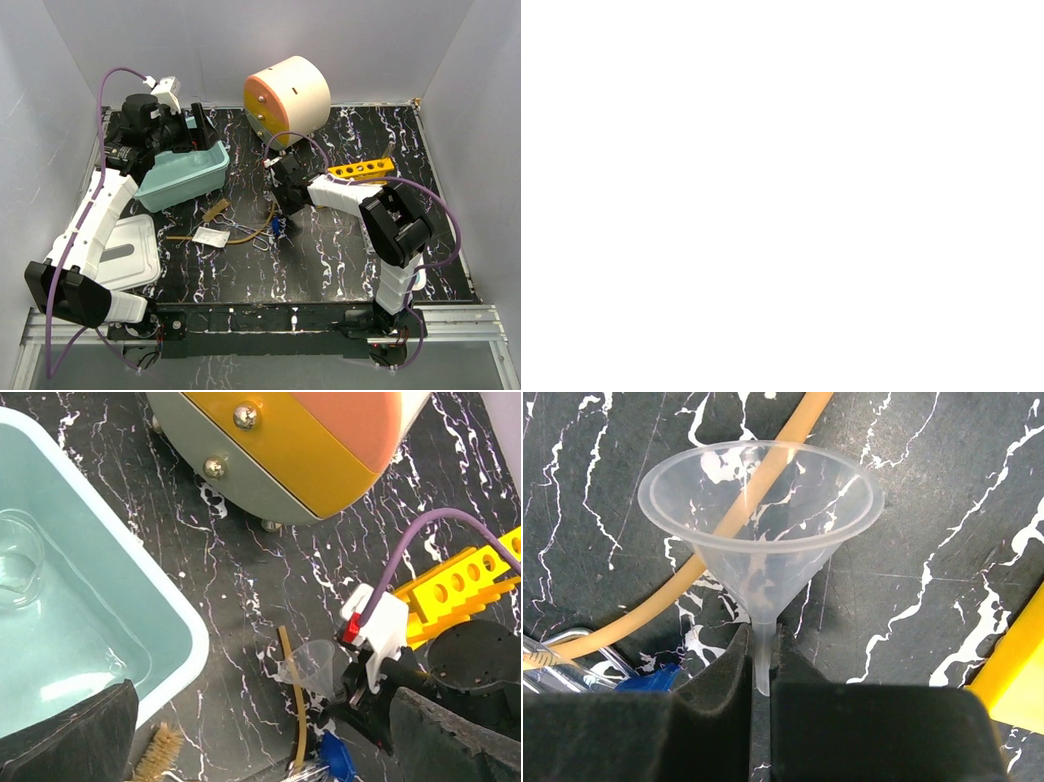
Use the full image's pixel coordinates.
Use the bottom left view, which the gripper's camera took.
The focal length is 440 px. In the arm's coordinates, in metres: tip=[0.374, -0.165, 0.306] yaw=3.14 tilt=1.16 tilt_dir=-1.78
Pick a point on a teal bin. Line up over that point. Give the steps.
Teal bin: pixel (179, 624)
Spot straight below the gripper: (129, 724)
Error right in the picture ≈ 0.009 m
Error up in the picture ≈ 0.062 m
Picture right, in the arm's axes = (cos(yaw), sin(yaw)) = (cos(3.14), sin(3.14)) = (-1.000, 0.002)
Picture up, in the arm's axes = (-sin(yaw), cos(yaw)) = (-0.002, -1.000)
Move = error right * picture right + error up * picture up = 0.009 * (-1.000, 0.002) + 0.062 * (-0.002, -1.000) = (-0.009, -0.062) m
New position = tip + move = (0.374, -0.165) + (-0.009, -0.062) = (0.365, -0.227) m
Distance to move = sqrt((-0.009)^2 + (-0.062)^2) = 0.063 m
Lined up before moving (within 0.02 m)? 0.063 >= 0.02, so no
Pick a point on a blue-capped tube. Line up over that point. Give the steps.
Blue-capped tube: pixel (339, 758)
Spot straight below the gripper: (129, 724)
Error right in the picture ≈ 0.197 m
Error up in the picture ≈ -0.031 m
Picture right, in the arm's axes = (cos(yaw), sin(yaw)) = (cos(3.14), sin(3.14)) = (-1.000, 0.002)
Picture up, in the arm's axes = (-sin(yaw), cos(yaw)) = (-0.002, -1.000)
Move = error right * picture right + error up * picture up = 0.197 * (-1.000, 0.002) + (-0.031) * (-0.002, -1.000) = (-0.197, 0.031) m
New position = tip + move = (0.374, -0.165) + (-0.197, 0.031) = (0.177, -0.134) m
Distance to move = sqrt((-0.197)^2 + 0.031^2) = 0.199 m
Lined up before moving (within 0.02 m)? 0.199 >= 0.02, so no
